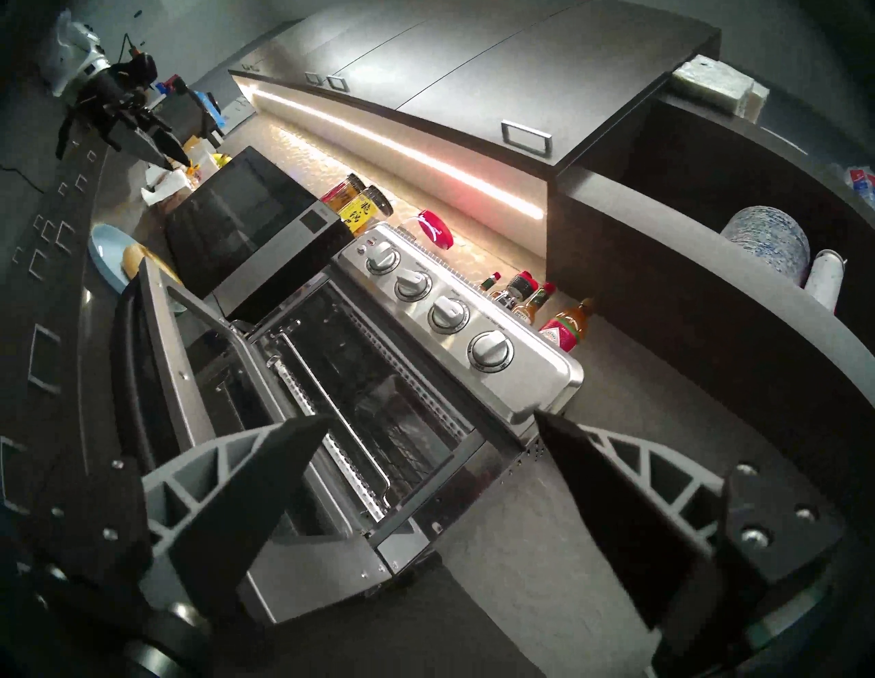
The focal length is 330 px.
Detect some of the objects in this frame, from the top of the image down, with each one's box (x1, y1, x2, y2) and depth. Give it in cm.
- dark wall cabinet: [240, 0, 719, 178], 65.9 cm
- black microwave: [166, 147, 353, 323], 58.8 cm
- yellow label jar: [338, 186, 393, 234], 84.9 cm
- silver toaster oven: [141, 224, 583, 622], 38.1 cm
- bread: [122, 243, 182, 284], 41.1 cm

